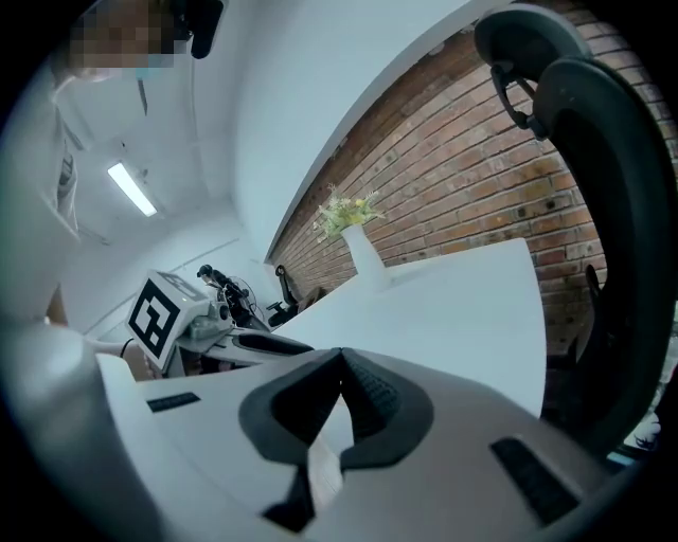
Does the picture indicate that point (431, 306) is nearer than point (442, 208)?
Yes

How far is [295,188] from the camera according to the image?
1.024m

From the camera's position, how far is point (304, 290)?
229.3 centimetres

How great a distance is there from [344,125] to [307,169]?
0.346 m

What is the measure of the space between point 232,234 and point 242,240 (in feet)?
0.804

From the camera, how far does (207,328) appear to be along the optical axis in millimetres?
130

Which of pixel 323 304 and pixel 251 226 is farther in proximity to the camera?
pixel 251 226

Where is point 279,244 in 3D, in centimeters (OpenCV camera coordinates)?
(-89.0, -36.7, 222.4)

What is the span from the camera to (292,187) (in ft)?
3.400

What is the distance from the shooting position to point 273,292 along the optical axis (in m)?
3.094

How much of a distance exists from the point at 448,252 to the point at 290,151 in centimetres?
107.2

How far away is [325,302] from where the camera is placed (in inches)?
28.33

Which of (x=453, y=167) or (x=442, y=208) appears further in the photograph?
(x=442, y=208)

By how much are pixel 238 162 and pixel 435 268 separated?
2473 mm

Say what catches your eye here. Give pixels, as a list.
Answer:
- office chair (608,211)

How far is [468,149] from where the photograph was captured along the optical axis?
378 millimetres

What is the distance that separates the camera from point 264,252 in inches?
100.57

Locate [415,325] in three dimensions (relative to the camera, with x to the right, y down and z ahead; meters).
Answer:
(0.142, 0.106, 0.274)
